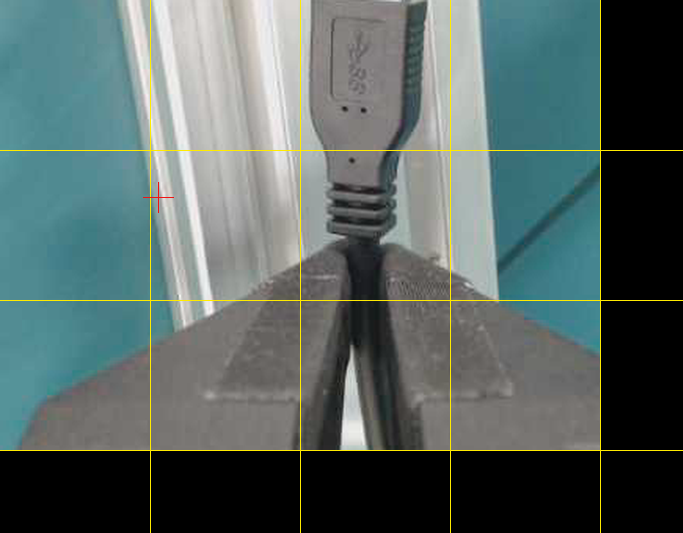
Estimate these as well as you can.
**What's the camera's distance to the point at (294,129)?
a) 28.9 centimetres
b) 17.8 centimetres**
b)

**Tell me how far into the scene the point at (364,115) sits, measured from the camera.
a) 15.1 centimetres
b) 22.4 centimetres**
a)

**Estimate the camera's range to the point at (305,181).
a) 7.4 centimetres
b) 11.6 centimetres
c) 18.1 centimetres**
c)

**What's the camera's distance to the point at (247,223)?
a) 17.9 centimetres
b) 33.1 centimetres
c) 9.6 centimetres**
a)

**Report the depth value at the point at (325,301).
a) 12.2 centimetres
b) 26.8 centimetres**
a)

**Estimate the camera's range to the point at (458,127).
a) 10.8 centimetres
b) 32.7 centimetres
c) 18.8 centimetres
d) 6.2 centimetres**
c)

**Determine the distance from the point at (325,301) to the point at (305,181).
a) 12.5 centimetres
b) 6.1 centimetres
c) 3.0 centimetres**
b)

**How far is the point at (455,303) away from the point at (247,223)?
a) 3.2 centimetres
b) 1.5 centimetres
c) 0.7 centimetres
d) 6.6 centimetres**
d)

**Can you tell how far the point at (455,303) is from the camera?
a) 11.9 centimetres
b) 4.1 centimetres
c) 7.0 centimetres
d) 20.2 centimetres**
a)

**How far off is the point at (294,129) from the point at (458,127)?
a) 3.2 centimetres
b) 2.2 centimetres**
a)

